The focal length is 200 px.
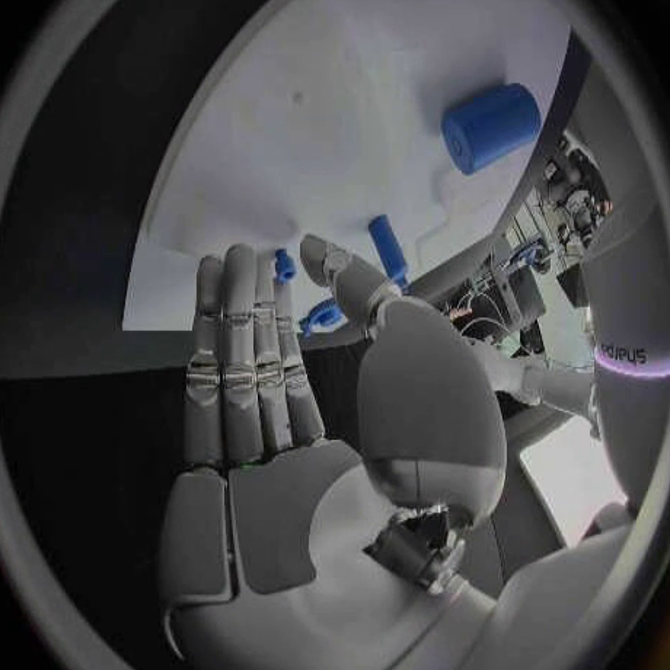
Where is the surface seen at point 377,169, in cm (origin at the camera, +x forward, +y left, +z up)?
(10.3, -2.7, 8.2)

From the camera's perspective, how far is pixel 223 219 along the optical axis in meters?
0.09

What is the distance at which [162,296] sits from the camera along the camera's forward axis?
0.11 metres

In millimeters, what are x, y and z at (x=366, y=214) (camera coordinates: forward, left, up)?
(140, -25, 75)

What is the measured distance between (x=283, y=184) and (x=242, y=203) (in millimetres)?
23

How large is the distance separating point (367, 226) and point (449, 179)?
0.08 metres

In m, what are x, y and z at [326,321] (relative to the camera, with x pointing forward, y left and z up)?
(0.297, 0.012, 0.017)

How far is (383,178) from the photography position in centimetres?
11.1

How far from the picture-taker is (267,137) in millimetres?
64

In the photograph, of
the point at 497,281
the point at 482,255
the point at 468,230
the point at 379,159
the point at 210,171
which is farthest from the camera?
the point at 497,281

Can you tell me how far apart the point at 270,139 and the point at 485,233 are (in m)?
0.38

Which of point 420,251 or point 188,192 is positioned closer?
point 188,192

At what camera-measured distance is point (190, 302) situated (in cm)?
13.5

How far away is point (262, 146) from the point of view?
6.7cm

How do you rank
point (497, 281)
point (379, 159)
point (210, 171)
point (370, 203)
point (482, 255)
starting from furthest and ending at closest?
point (497, 281) → point (482, 255) → point (370, 203) → point (379, 159) → point (210, 171)

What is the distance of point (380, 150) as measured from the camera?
3.59 inches

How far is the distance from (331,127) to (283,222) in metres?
0.06

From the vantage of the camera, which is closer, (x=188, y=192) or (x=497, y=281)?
(x=188, y=192)

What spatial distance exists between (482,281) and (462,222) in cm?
120.3

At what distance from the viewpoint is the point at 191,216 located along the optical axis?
0.250 ft

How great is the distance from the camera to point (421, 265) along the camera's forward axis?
0.29m

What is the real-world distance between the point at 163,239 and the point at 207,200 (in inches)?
1.29

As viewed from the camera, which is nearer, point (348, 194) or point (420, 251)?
point (348, 194)
